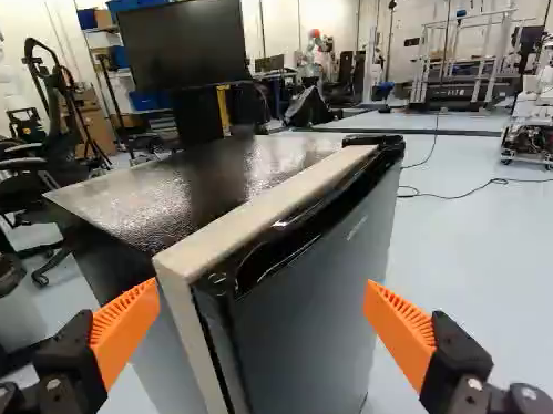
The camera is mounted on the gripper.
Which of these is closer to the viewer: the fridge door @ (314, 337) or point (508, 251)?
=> the fridge door @ (314, 337)
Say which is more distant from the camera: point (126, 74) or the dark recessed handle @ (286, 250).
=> point (126, 74)
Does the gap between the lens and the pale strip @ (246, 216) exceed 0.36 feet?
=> yes
